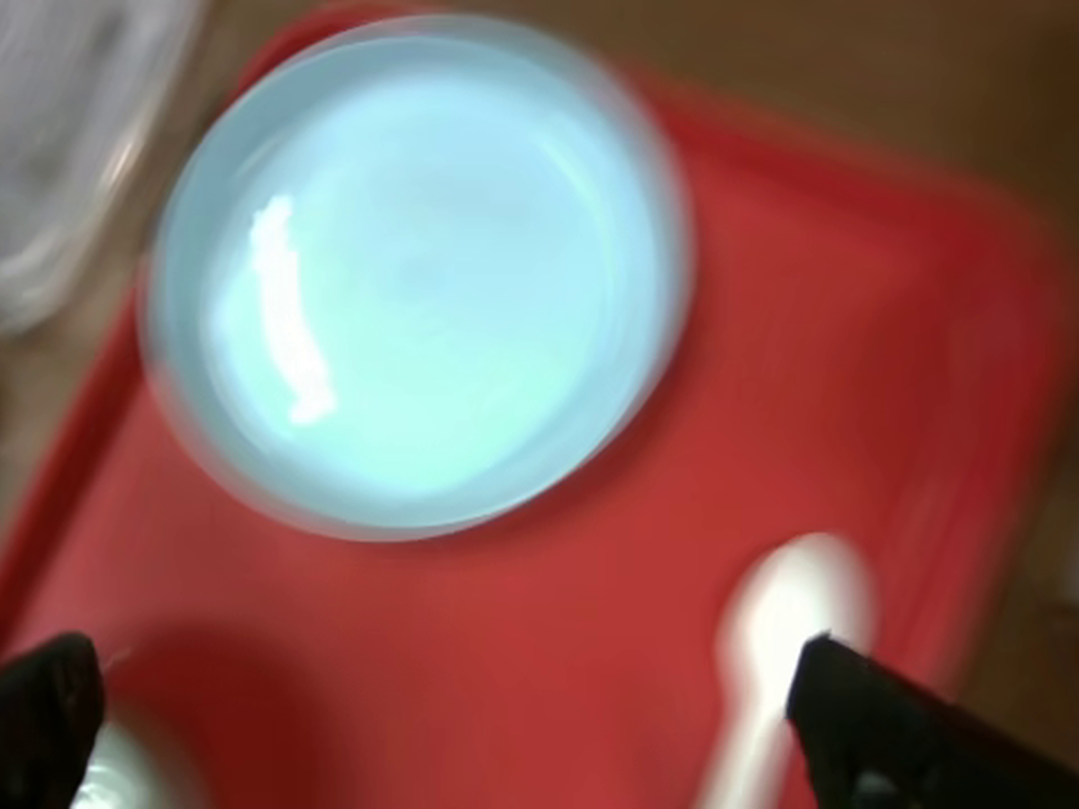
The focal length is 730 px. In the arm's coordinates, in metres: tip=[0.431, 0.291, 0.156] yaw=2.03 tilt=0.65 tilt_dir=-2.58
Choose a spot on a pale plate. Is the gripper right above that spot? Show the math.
Pale plate: at (410, 270)
Spot straight below the gripper: (486, 602)
Gap right in the image ≈ -0.028 m
Gap up in the image ≈ 0.120 m
Image right, in the arm's axes = (cos(yaw), sin(yaw)) = (cos(2.03), sin(2.03)) = (-0.443, 0.896)
Image up, in the arm's axes = (-sin(yaw), cos(yaw)) = (-0.896, -0.443)
Move = gap right × image right + gap up × image up = -0.028 × (-0.443, 0.896) + 0.120 × (-0.896, -0.443) = (-0.095, -0.078) m
Target = tip + move = (0.431, 0.291) + (-0.095, -0.078) = (0.336, 0.213) m
Distance to move = √((-0.095)² + (-0.078)²) = 0.123 m
Lined up (within 0.02 m)? 0.123 ≥ 0.02, so no
